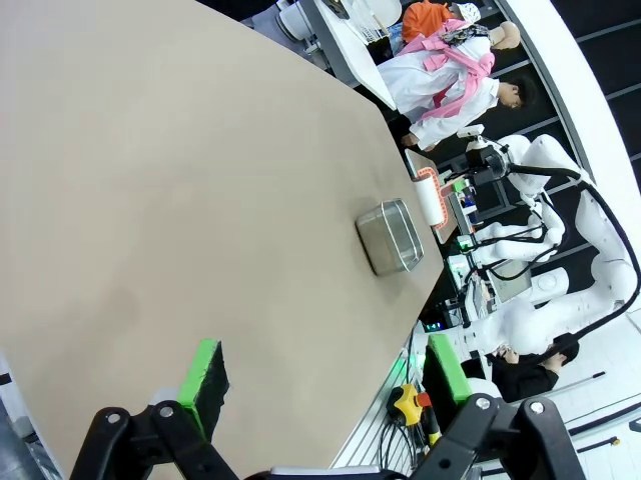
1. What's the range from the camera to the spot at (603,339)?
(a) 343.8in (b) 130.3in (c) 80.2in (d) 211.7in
(b) 130.3in
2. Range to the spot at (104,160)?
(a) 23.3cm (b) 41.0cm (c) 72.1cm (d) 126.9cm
(a) 23.3cm
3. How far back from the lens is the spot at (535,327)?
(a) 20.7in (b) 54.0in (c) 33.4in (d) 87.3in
(c) 33.4in
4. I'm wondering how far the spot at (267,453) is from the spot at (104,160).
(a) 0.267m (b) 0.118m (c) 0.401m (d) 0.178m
(a) 0.267m
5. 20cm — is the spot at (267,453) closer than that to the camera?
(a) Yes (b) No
(b) No
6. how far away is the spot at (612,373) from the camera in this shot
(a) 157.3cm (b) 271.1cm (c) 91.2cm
(b) 271.1cm
